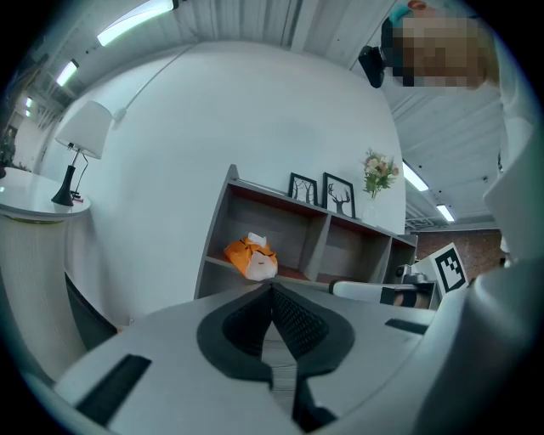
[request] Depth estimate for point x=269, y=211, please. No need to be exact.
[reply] Point x=269, y=211 sits about 0.47 m away.
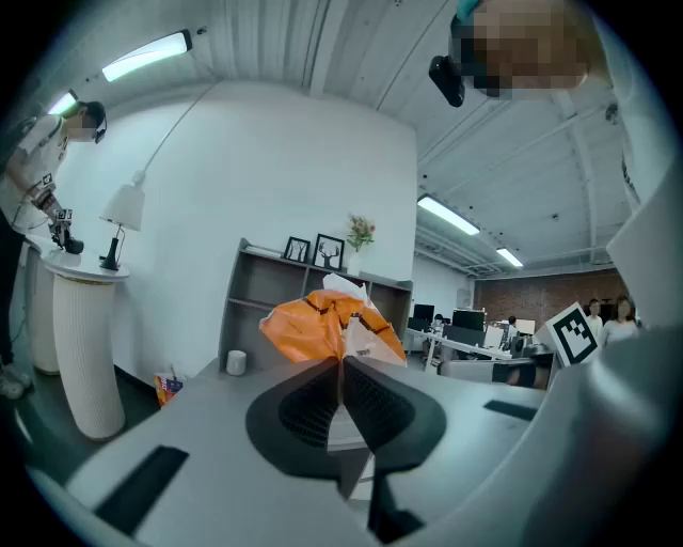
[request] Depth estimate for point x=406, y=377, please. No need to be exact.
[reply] Point x=406, y=377 sits about 0.07 m away.
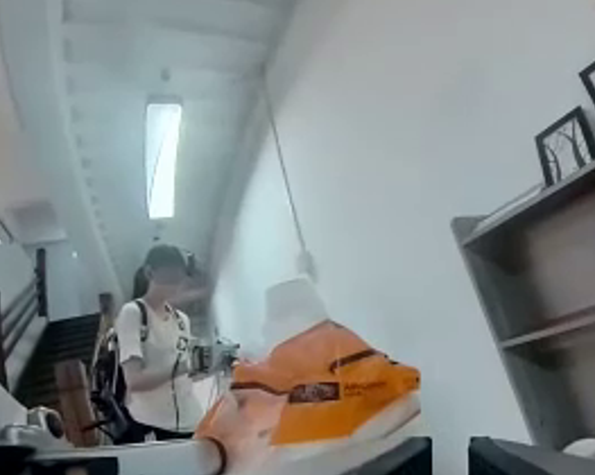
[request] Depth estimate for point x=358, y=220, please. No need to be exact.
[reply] Point x=358, y=220 sits about 1.32 m away.
